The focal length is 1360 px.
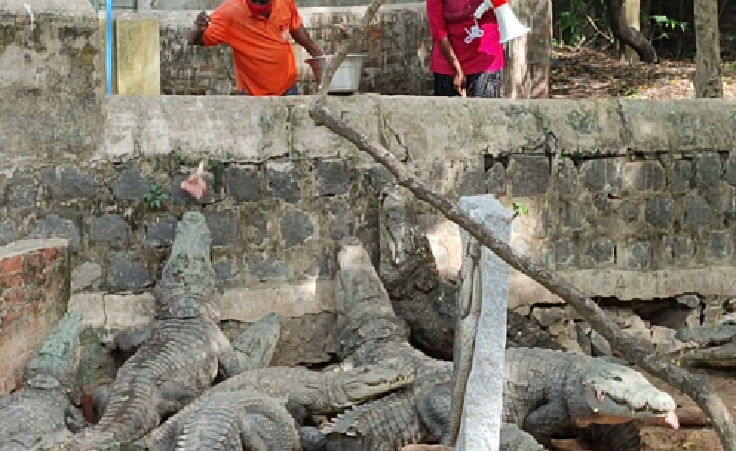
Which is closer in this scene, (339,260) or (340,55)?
(340,55)

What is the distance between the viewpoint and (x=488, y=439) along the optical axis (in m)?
4.66

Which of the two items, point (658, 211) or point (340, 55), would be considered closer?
point (340, 55)

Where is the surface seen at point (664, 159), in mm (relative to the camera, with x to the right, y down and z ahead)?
(1776, -396, 8173)

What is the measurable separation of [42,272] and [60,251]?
18 cm

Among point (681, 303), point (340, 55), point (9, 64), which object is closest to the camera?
point (340, 55)

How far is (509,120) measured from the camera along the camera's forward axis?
25.7ft

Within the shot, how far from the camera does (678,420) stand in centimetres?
693

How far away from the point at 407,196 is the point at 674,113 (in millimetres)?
1764

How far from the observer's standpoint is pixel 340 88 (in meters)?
8.89

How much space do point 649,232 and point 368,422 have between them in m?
2.53

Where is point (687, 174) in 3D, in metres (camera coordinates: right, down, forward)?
(1.93, -0.31, 8.23)

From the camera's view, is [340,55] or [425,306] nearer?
[340,55]

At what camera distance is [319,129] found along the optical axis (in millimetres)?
7500

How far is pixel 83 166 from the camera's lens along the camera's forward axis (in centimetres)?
723

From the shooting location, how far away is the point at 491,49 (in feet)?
29.0

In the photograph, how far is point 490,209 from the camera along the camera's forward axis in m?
4.75

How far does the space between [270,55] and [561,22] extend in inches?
303

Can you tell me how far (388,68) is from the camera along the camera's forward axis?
35.2ft

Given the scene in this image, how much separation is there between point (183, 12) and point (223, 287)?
11.4 ft

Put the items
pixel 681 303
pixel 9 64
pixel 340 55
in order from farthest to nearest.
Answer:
pixel 681 303, pixel 9 64, pixel 340 55

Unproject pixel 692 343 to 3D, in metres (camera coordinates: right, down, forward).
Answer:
(1.90, 0.69, 8.00)

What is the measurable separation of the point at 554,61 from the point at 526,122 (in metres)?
6.19
